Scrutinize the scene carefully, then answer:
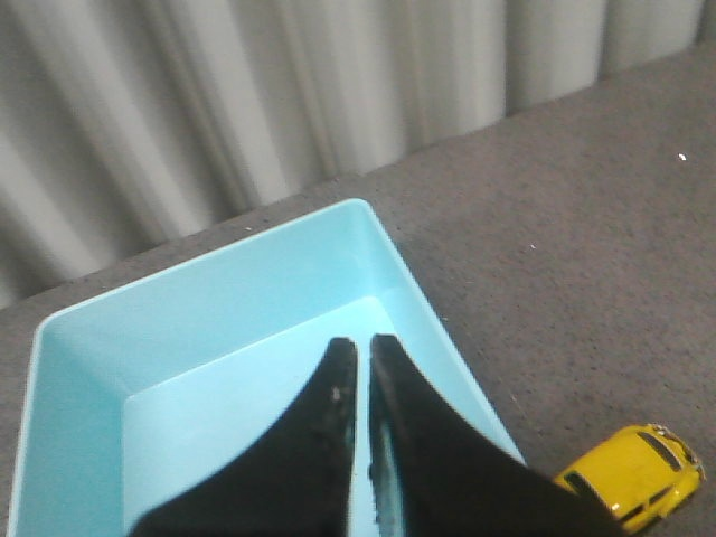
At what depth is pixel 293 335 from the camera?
1.462ft

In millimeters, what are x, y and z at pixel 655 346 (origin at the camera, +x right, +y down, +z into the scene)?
(204, 69, 384)

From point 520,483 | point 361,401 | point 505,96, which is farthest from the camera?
point 505,96

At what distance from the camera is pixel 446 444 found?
71mm

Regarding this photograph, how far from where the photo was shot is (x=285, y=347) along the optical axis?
43.9 centimetres

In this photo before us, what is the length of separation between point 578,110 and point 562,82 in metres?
0.04

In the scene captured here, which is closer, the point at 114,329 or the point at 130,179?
the point at 114,329

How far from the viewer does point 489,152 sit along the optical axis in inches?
22.63

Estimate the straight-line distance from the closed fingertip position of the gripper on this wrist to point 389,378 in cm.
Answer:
2.8

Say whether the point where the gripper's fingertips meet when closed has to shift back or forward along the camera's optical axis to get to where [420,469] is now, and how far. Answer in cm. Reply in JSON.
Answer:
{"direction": "back", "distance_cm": 5.2}

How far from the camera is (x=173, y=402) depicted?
1.389 feet

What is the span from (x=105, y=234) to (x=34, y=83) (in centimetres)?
15.3

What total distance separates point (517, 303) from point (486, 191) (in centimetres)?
14.0

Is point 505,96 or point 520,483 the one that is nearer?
point 520,483

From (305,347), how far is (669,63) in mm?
524

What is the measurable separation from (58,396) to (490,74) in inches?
19.09

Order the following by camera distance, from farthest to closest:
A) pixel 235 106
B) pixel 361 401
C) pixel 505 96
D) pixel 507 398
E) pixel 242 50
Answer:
pixel 505 96 → pixel 235 106 → pixel 242 50 → pixel 507 398 → pixel 361 401

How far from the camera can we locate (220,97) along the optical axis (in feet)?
1.72

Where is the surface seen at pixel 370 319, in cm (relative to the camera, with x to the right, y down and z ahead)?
(1.0, 5.9, 44.1)

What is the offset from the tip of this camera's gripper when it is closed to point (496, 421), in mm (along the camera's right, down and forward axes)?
(64, 48, 140)

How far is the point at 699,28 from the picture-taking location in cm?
63.5

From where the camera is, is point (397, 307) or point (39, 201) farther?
point (39, 201)

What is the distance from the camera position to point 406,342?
0.40m

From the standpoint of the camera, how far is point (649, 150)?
528 mm

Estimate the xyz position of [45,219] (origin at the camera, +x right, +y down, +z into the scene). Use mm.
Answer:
(-293, -25, 521)

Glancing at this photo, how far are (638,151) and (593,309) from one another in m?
0.20

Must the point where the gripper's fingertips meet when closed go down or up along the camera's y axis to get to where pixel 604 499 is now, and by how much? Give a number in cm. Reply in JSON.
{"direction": "down", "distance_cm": 10.0}
